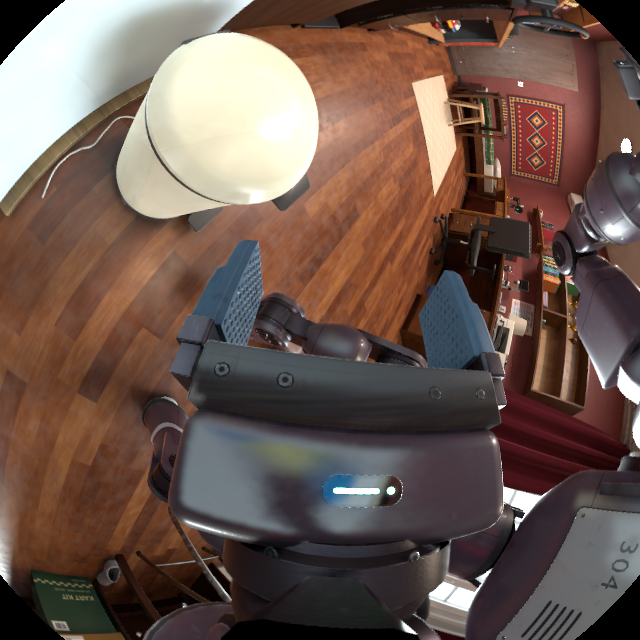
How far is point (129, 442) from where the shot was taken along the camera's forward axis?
1.622 ft

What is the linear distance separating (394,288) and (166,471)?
1.625 meters

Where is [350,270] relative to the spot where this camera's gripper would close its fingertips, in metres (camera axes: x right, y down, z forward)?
(0.128, -0.213, 1.014)

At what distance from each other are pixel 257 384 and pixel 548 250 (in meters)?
3.847

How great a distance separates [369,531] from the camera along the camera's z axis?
4.0 centimetres

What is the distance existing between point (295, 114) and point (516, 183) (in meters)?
5.481

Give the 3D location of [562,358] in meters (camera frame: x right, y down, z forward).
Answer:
(2.268, 0.360, 1.487)

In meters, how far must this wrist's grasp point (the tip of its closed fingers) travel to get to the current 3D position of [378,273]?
1.324

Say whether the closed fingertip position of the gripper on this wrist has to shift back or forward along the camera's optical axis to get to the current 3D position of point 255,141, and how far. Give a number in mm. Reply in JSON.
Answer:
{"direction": "forward", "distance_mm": 79}

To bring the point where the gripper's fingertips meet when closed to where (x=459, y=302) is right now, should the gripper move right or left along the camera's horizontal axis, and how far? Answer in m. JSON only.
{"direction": "right", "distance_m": 0.048}

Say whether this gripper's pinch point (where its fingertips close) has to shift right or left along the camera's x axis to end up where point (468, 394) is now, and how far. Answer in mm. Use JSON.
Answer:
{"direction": "right", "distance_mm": 30}

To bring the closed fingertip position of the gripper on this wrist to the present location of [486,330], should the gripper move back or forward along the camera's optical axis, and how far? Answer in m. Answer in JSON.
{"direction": "back", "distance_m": 0.038}

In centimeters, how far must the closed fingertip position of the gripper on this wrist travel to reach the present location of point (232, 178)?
18.8

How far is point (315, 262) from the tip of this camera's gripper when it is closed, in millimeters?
829

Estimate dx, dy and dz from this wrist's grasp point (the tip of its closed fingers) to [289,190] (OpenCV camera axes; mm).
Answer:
(-57, -155, 173)

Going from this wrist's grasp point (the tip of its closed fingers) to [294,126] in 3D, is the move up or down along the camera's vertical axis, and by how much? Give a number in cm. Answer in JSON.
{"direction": "up", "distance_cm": 21.4}

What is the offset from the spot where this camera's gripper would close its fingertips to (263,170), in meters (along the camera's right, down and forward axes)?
(-0.079, -0.147, 0.109)

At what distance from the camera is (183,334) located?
0.242 feet

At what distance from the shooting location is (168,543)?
62.2 cm

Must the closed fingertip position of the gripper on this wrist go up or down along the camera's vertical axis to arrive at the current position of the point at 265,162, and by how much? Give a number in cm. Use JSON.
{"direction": "up", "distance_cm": 15.5}
